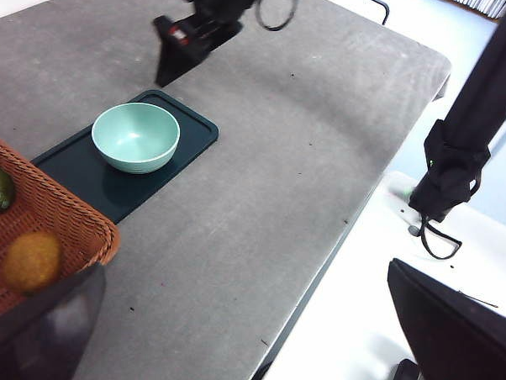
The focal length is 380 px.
(1) To measure how far the golden fruit is from the gripper, holding the tape's zero end at the gripper, which way would the tape run as seen from the camera, left or right?
[1] right [2] left
Solution: 2
(2) To find the golden fruit in a copy of this photo rotated 180 degrees, should you look on the right or left?
[1] left [2] right
Solution: 2
